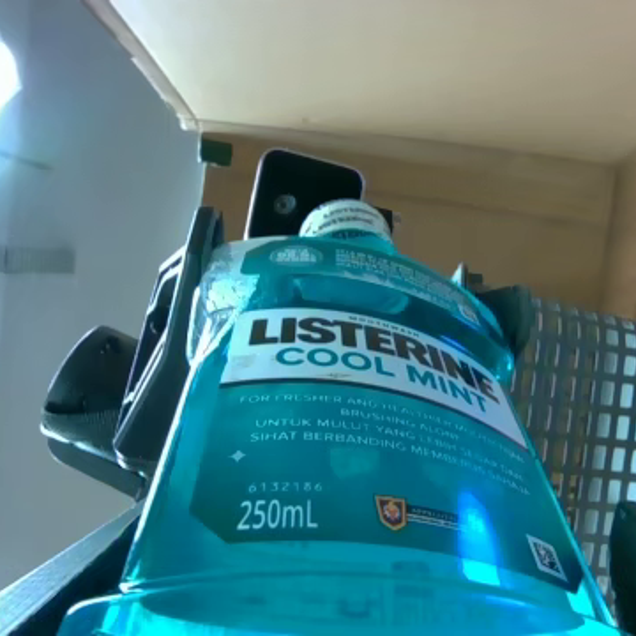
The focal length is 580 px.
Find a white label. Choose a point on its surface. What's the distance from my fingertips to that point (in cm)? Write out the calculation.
Where the fingertips would meet: pixel (394, 527), depth ≈ 9.5 cm
White label: pixel (320, 345), depth ≈ 9.2 cm
Forward = object depth − fingertip depth = 9.2 − 9.5 = -0.3 cm
Right of the fingertips ≈ -1.2 cm
Down from the fingertips ≈ -3.0 cm
Distance = √(forward² + right² + down²) = √((-0.3)² + (-1.2)² + (-3.0)²) = 3.2 cm
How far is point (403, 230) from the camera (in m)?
1.102
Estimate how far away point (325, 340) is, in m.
0.093
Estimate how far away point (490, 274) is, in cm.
108.6
